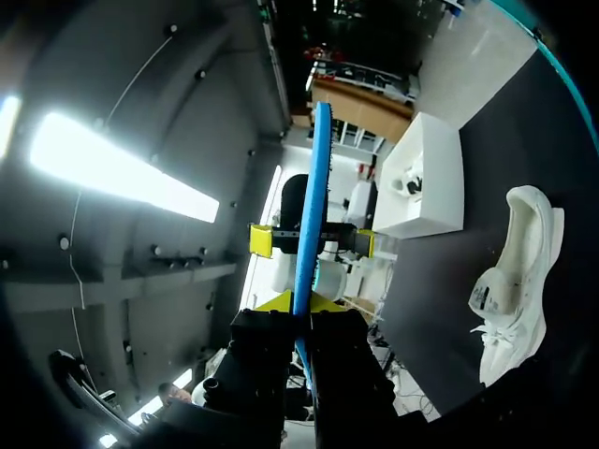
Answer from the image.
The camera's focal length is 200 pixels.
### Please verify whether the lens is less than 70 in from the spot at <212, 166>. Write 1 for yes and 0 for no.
0

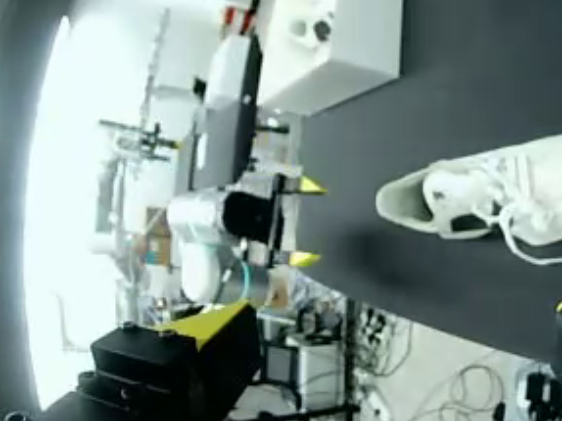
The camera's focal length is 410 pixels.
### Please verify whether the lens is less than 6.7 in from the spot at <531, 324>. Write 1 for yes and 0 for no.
0

